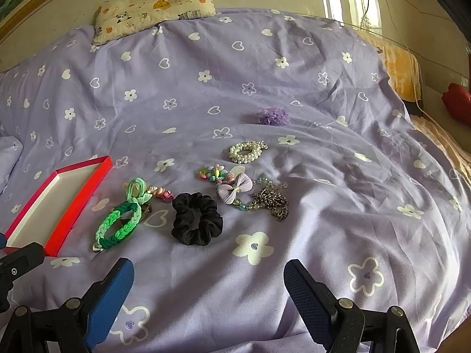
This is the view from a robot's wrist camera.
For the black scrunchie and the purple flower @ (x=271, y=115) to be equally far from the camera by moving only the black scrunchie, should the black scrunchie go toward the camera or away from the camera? away from the camera
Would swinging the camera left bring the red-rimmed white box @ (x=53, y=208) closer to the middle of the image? yes
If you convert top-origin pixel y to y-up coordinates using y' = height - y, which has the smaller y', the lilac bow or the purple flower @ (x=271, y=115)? the lilac bow
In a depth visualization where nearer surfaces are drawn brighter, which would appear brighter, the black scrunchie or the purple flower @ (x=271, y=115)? the black scrunchie
